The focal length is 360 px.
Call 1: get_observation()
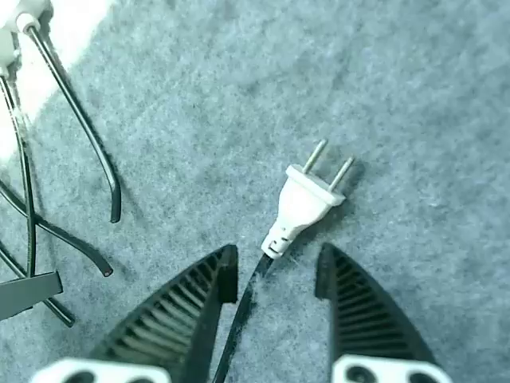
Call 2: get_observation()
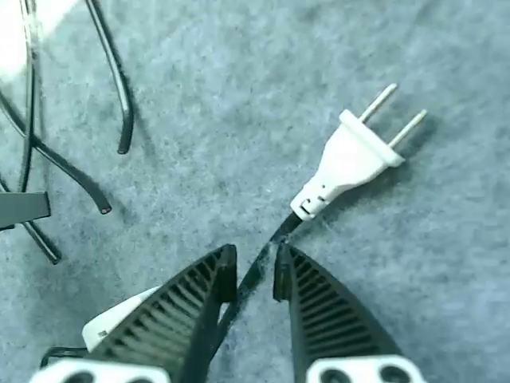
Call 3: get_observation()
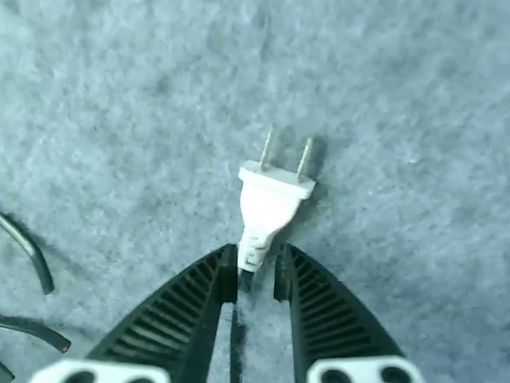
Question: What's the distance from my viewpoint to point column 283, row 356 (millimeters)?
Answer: Approximately 154 millimetres.

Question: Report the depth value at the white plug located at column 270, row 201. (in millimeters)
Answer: Approximately 117 millimetres.

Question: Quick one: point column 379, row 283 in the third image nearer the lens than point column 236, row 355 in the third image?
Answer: Yes.

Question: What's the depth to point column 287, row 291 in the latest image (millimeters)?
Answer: Approximately 111 millimetres.

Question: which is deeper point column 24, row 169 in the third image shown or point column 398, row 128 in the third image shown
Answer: Point column 24, row 169 in the third image shown.

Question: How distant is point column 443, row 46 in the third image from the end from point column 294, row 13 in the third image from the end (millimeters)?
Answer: Approximately 57 millimetres.

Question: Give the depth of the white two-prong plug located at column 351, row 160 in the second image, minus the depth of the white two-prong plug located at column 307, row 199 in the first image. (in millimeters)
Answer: -24 millimetres.

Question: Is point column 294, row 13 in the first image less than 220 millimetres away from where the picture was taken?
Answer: Yes.

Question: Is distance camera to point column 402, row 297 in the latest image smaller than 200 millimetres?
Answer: Yes.

